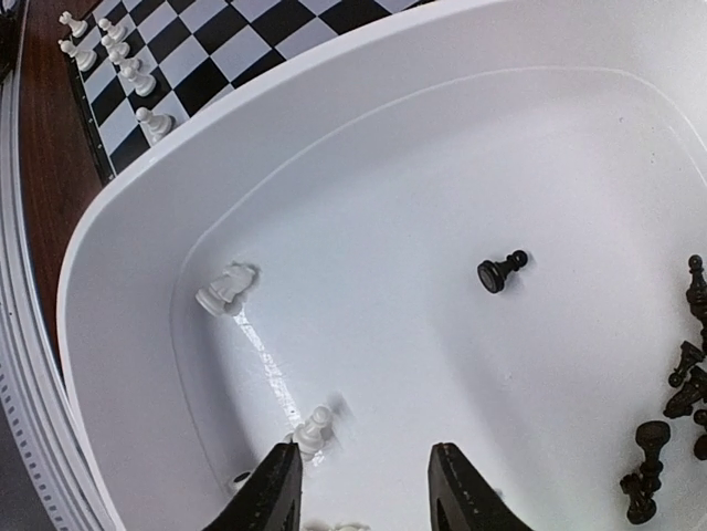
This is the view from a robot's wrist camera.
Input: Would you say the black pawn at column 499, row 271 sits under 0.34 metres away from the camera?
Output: Yep.
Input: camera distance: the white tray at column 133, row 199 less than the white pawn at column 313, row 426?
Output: Yep.
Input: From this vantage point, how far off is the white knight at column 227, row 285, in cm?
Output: Approximately 18.5 centimetres.
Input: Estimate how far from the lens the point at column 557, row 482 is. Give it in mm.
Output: It's 152 millimetres away.
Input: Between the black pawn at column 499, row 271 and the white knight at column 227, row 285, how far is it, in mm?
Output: Roughly 134 millimetres.
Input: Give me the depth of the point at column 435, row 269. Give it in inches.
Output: The camera is 6.9 inches from the point at column 435, row 269.
